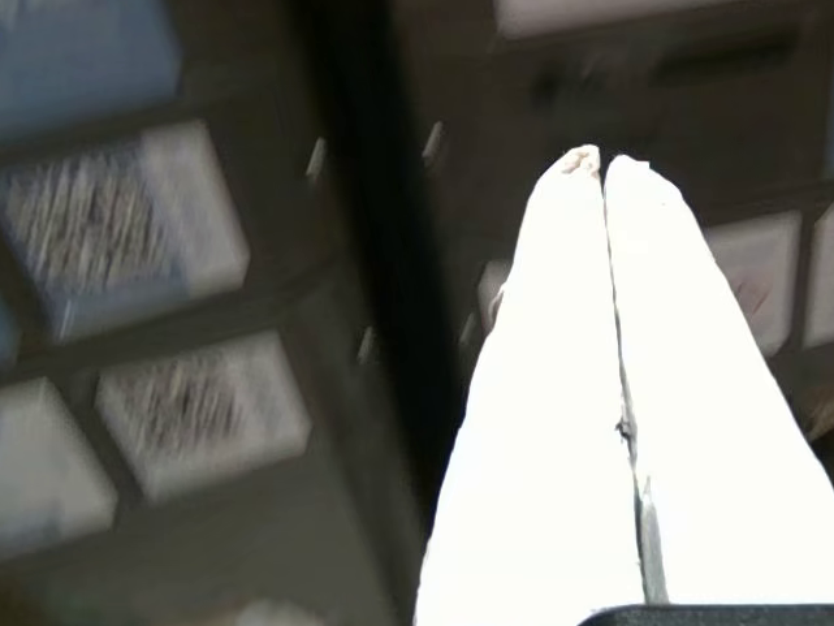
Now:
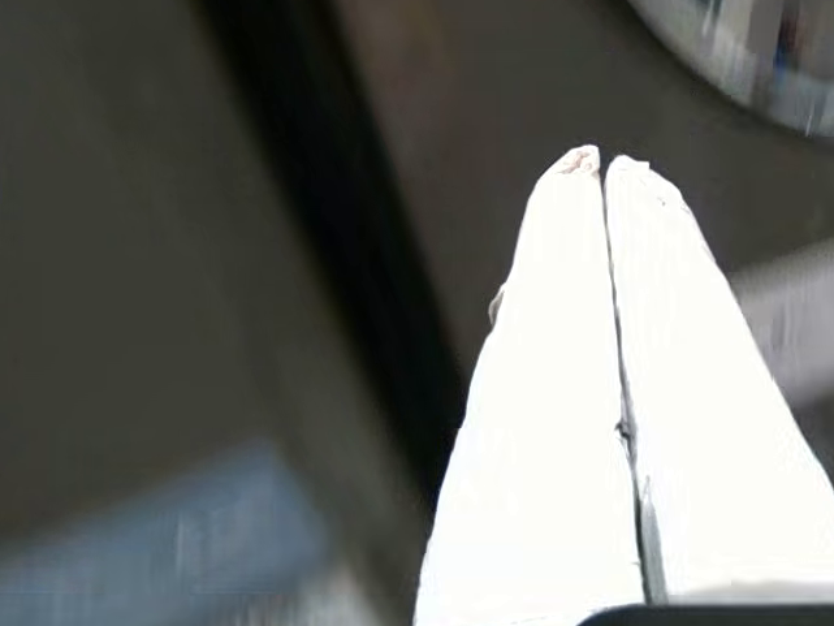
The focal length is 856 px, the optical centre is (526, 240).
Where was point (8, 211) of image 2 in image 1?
out of view
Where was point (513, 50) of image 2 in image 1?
out of view
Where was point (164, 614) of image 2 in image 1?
out of view
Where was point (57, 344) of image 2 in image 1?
out of view
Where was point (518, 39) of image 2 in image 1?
out of view
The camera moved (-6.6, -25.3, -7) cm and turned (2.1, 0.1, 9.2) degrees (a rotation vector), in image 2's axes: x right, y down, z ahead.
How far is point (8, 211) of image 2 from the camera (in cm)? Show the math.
In image 1: out of view, so can't triangulate
Depth ≈ 30.3 cm
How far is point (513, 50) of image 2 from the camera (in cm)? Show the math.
In image 1: out of view, so can't triangulate
Depth ≈ 32.9 cm
